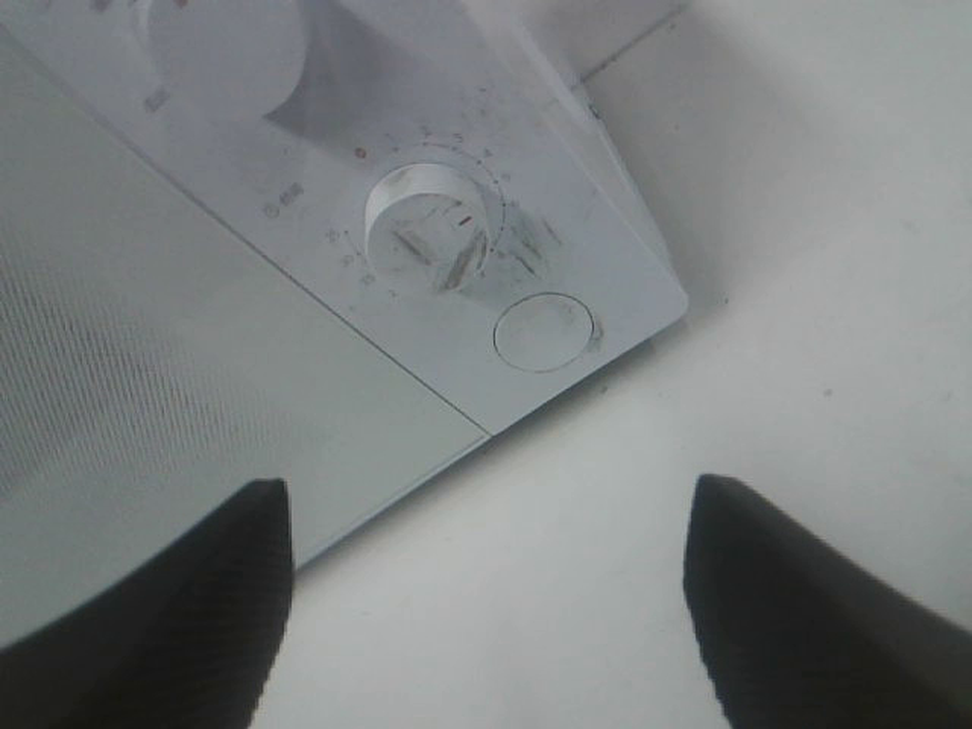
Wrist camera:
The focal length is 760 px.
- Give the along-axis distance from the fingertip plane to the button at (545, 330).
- The button at (545, 330): 5.8 inches.
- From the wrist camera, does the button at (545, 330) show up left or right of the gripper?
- I'd say right.
